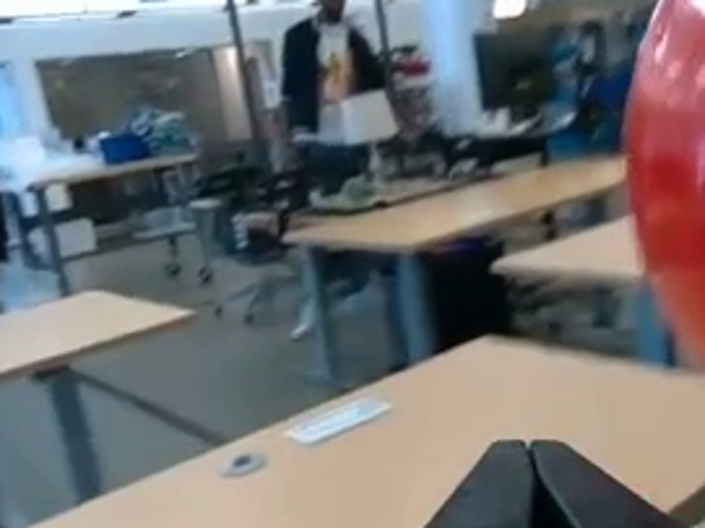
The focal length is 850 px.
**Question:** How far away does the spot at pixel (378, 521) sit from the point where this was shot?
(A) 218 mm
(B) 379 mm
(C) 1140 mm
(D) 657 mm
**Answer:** C

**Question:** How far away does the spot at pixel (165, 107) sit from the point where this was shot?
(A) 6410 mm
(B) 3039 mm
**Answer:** A

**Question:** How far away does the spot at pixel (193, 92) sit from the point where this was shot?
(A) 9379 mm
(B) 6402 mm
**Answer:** B

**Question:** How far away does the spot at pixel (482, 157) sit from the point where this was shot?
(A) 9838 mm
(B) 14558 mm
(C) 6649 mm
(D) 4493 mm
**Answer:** D

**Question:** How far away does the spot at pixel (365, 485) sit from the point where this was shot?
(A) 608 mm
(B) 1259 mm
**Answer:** B

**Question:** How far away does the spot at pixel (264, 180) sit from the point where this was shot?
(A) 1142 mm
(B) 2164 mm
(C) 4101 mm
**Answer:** C

